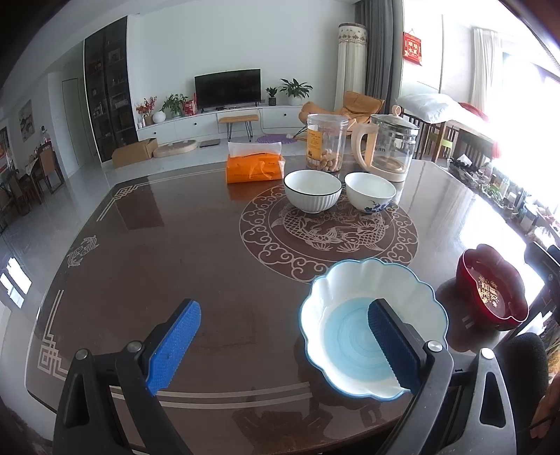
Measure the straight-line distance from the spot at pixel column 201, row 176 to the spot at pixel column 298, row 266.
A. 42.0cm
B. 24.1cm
A. 42.0cm
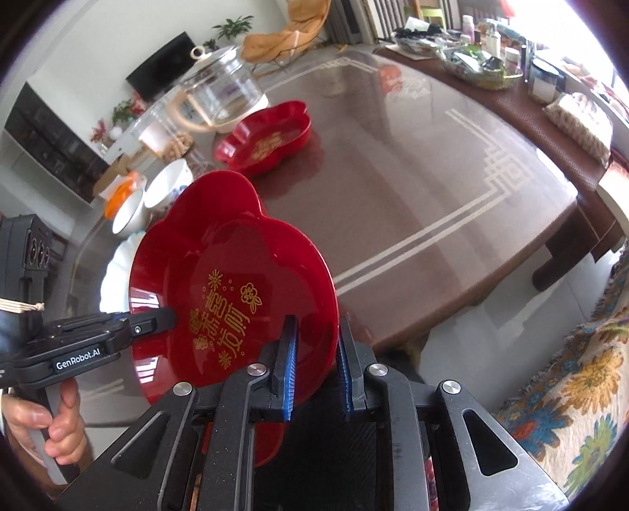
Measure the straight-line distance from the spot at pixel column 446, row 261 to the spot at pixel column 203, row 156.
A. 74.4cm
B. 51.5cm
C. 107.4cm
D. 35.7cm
B. 51.5cm
